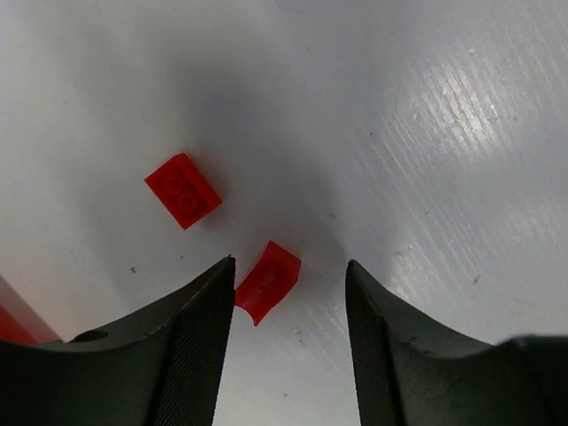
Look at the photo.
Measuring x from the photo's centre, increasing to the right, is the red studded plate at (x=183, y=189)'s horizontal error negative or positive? negative
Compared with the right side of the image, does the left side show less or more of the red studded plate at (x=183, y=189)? more
